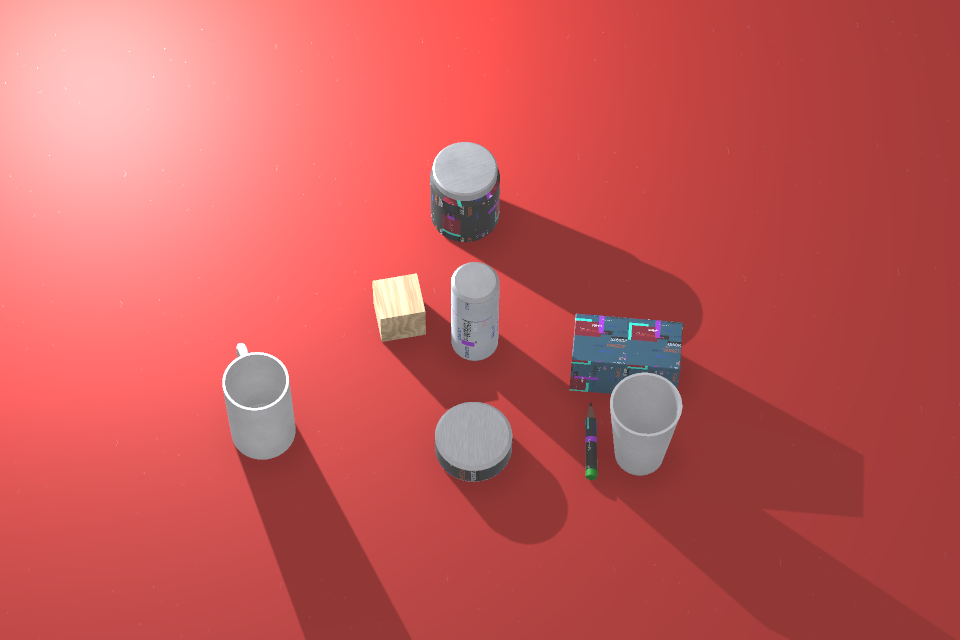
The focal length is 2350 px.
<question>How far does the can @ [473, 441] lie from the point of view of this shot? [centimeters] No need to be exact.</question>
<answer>257 cm</answer>
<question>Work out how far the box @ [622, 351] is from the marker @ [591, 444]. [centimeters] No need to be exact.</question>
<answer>11 cm</answer>
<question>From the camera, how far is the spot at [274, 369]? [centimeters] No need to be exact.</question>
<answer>255 cm</answer>
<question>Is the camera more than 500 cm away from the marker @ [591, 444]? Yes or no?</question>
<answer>no</answer>
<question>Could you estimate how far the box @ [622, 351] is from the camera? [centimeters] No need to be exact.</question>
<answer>259 cm</answer>
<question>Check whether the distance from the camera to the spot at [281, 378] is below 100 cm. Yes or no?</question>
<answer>no</answer>
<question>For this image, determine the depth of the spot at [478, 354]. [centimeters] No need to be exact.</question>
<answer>264 cm</answer>
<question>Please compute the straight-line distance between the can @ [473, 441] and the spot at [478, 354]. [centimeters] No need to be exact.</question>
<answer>12 cm</answer>
